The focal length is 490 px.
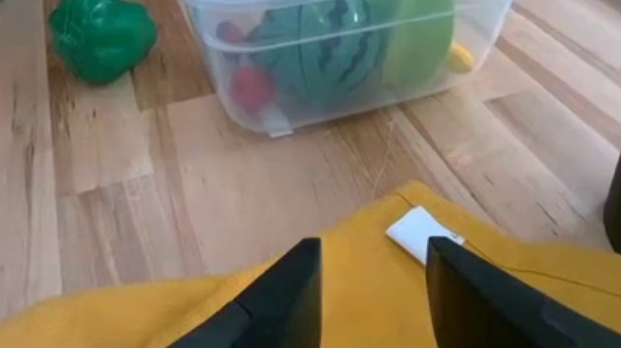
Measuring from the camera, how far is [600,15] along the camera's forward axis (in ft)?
1.16

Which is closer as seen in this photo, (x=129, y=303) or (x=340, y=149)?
(x=129, y=303)

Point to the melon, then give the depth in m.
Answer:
(323, 49), 0.221 m

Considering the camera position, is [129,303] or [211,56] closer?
[129,303]

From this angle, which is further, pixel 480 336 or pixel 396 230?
pixel 396 230

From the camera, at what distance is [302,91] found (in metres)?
0.24

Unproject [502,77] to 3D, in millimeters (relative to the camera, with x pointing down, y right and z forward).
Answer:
(-58, 116, 297)

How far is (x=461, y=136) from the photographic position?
10.14 inches

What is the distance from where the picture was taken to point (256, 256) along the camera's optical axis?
20.4cm

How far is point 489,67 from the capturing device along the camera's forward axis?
0.998ft

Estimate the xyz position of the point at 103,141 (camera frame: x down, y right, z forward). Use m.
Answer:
(-0.016, -0.102, 0.251)

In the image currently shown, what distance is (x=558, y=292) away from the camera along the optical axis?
16.4 cm

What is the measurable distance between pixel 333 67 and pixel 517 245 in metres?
0.11

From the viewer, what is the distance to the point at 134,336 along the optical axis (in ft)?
0.50

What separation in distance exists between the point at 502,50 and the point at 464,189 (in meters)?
0.13

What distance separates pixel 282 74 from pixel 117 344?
0.13 m

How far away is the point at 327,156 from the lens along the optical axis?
246mm

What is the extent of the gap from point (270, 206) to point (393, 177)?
6.0 centimetres
